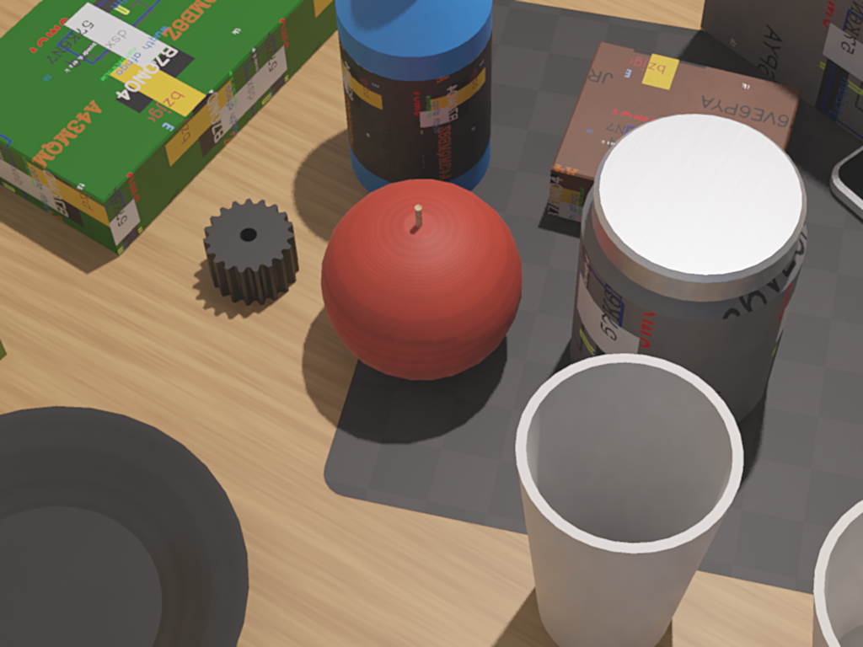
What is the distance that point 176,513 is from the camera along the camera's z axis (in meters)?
0.601

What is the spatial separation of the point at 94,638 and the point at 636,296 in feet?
0.732

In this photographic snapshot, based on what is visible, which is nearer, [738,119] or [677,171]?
[677,171]

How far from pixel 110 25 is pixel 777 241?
0.307 m

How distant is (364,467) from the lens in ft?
2.047

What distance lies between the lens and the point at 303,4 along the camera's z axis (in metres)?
0.708

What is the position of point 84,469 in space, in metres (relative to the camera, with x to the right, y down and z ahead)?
(-0.127, 0.054, 0.614)

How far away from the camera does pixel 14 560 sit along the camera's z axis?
60.2 cm

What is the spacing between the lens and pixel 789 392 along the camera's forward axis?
25.10 inches

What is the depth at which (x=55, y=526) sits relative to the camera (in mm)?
609

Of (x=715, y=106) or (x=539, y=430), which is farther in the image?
(x=715, y=106)

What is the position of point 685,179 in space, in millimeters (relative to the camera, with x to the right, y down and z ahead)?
(85, -48, 560)

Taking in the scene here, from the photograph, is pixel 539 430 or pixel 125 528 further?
pixel 125 528

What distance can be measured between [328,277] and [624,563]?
178mm

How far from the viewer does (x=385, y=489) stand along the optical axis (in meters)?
0.618

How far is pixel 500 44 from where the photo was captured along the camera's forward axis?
738 millimetres

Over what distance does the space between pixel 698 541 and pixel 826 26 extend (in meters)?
0.274
